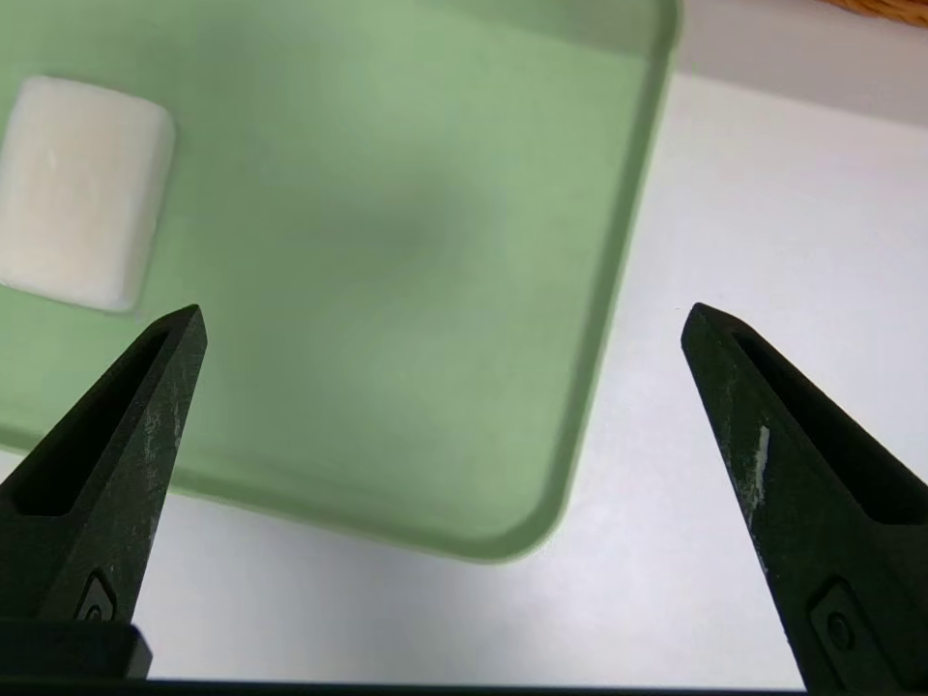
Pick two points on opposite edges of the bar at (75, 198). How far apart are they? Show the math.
Real size ~ 8.6 cm
Endpoints: (51, 298), (103, 88)
Size in pixels = sqrt((103 - 51)**2 + (298 - 88)**2) = 216 px
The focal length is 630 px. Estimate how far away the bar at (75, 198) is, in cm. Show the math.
Depth = focal length * real size / size in pixels = 630 * 8.6 / 216 = 25.1 cm
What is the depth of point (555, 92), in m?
0.269
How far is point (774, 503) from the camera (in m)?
0.088
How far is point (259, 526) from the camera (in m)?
0.278
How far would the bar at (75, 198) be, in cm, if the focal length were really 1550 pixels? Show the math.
Depth = focal length * real size / size in pixels = 1550 * 8.6 / 216 = 61.7 cm
